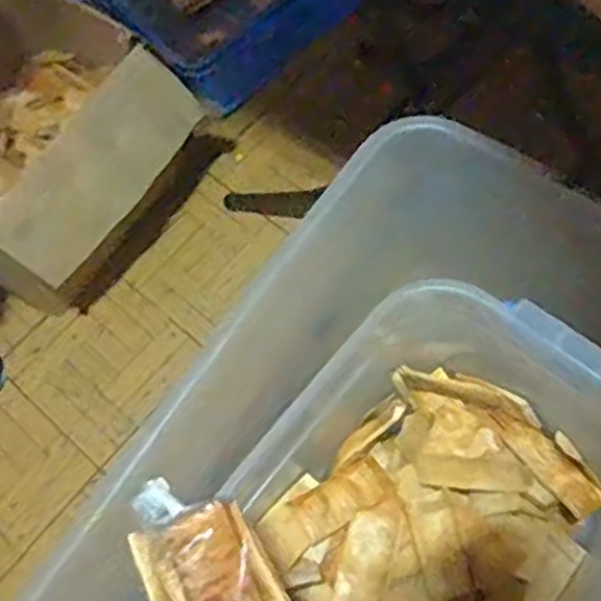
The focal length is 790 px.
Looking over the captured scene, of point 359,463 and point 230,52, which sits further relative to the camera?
point 230,52

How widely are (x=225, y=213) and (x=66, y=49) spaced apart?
0.332 metres

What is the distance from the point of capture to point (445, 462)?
25.60 inches

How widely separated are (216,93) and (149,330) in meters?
0.389

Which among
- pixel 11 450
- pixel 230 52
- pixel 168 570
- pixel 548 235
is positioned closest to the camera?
pixel 168 570

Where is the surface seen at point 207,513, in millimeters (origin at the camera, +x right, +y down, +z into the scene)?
(-51, 119, 452)

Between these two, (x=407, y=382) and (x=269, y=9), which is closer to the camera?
(x=407, y=382)

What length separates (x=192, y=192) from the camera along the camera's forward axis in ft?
4.014

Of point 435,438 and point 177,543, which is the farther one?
point 435,438

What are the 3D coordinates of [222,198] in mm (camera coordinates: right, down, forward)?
(-117, -156, 1213)

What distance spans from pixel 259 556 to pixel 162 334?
0.711 meters

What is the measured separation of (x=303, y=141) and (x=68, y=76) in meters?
0.357

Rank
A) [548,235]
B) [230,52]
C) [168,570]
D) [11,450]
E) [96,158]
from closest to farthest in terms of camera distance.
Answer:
[168,570] → [548,235] → [96,158] → [11,450] → [230,52]

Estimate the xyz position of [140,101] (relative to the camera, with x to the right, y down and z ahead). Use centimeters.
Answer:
(-19.7, -24.7, 99.1)

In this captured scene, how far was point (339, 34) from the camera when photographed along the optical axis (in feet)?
4.065

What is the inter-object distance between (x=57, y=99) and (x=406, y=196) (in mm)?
764

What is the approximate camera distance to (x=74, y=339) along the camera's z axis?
1.163 metres

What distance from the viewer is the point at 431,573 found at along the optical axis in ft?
1.980

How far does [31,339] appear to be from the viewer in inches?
46.46

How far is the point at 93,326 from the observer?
1.166 m

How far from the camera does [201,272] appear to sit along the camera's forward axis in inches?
46.18

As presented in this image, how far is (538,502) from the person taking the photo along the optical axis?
640 millimetres

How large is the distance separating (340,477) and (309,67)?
805mm
